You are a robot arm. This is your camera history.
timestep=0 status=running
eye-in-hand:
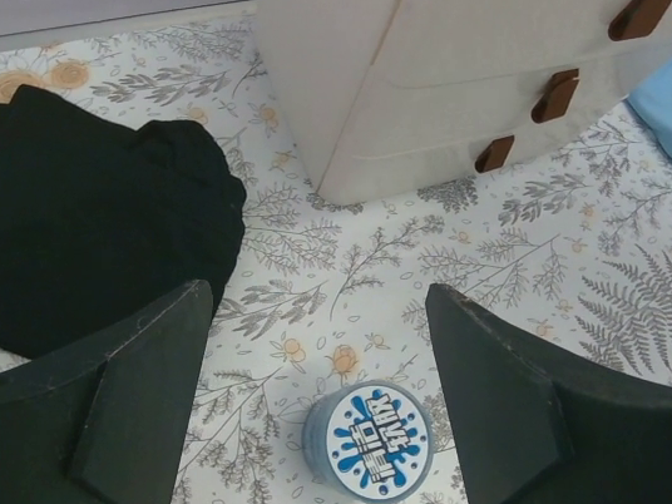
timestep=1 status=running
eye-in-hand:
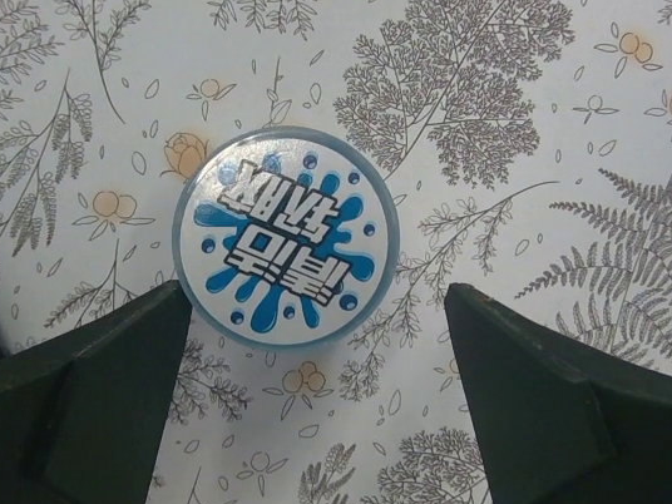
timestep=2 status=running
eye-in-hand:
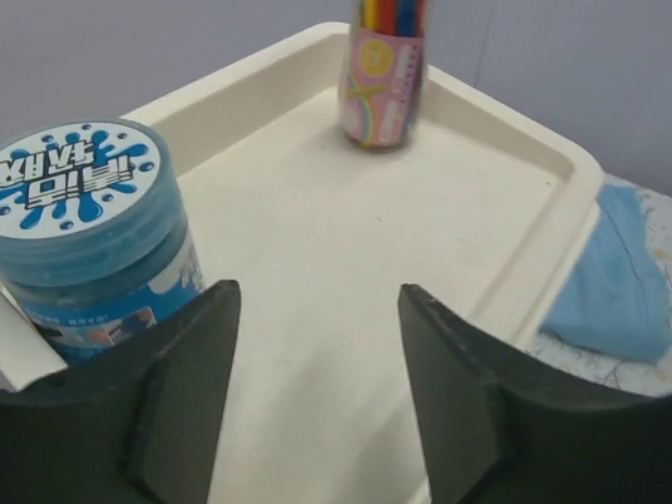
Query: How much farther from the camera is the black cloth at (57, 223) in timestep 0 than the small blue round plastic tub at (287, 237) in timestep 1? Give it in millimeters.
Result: 190
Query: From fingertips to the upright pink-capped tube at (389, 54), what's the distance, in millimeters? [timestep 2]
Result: 146
